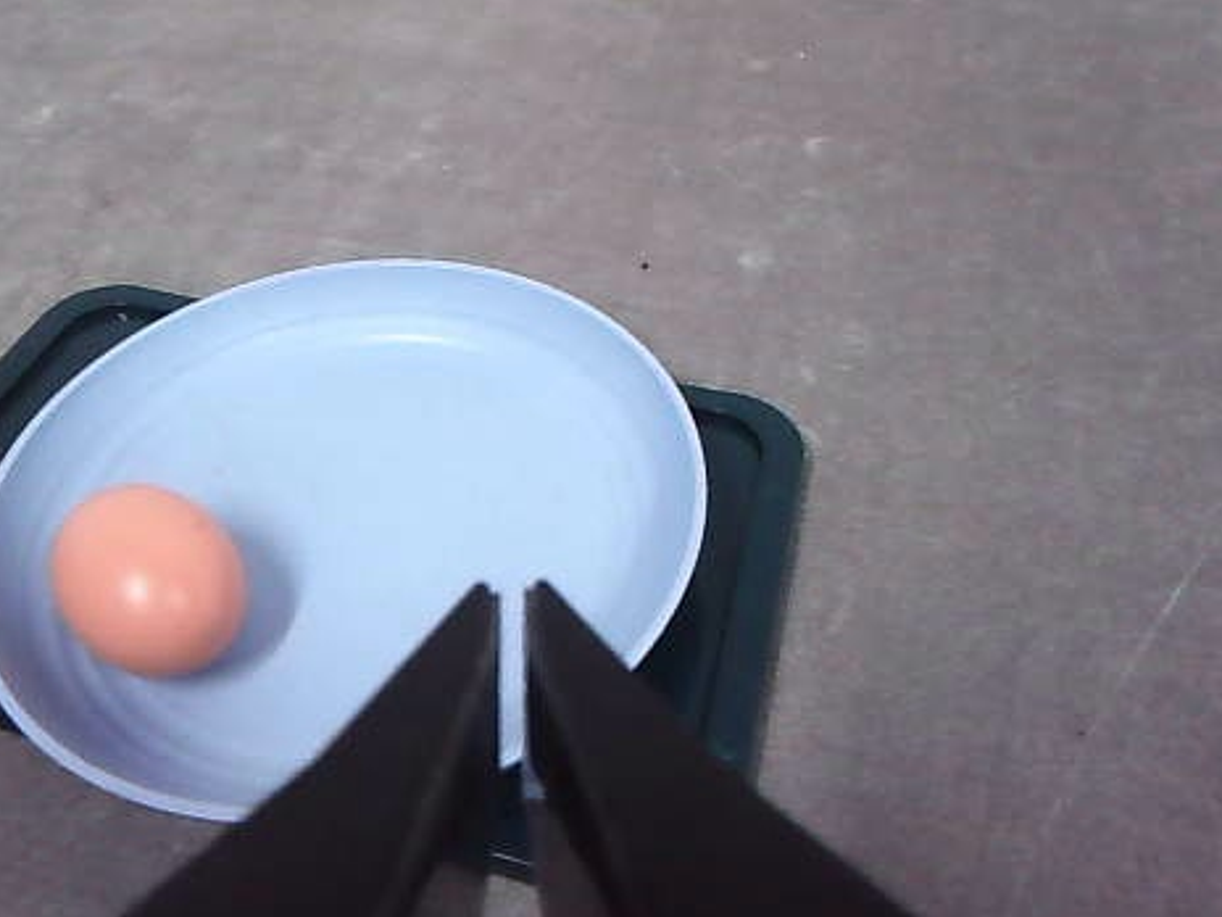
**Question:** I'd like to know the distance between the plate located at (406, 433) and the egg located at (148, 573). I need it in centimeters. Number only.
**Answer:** 10.1

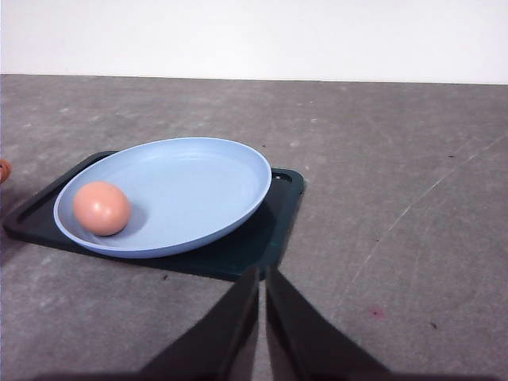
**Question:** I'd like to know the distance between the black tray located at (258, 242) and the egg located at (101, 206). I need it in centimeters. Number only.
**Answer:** 13.5

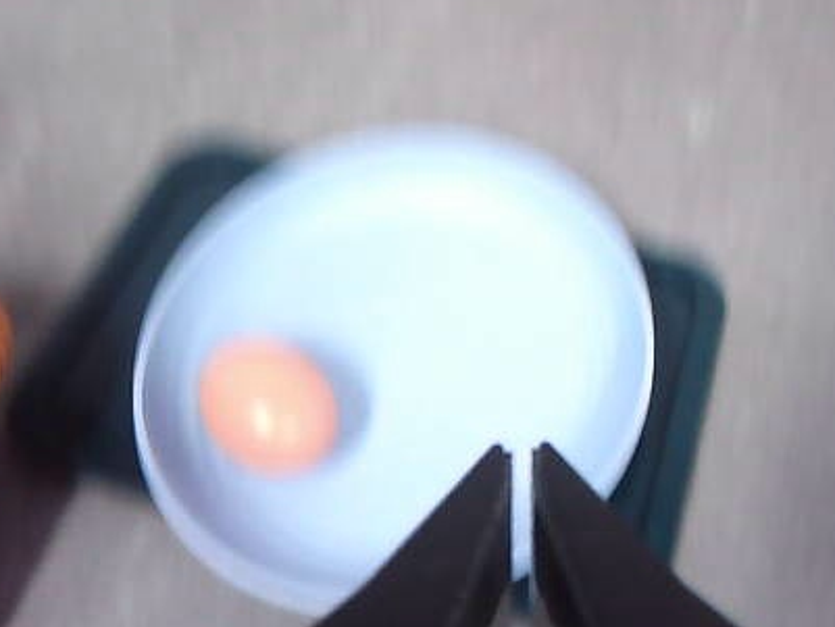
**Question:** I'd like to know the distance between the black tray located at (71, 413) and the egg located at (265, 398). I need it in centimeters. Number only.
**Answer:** 9.8

